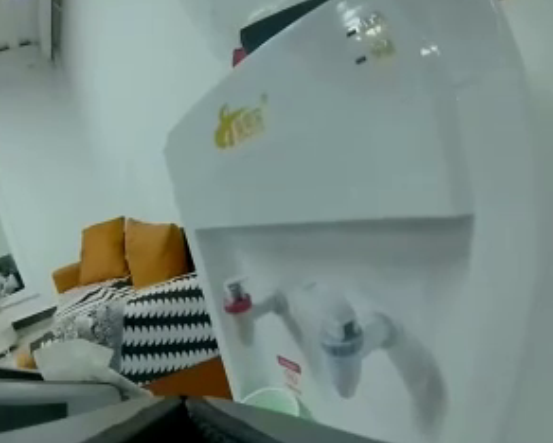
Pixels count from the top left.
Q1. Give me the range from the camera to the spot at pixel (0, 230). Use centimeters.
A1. 198.6 centimeters.

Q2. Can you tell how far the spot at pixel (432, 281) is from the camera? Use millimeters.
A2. 158 millimeters.

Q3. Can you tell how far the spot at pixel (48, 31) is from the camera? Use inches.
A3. 73.5 inches.

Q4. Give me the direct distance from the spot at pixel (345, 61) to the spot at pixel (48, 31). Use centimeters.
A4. 318.6 centimeters.

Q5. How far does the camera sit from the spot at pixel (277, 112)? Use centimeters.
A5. 16.1 centimeters.

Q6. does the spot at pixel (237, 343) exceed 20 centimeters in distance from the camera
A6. Yes.

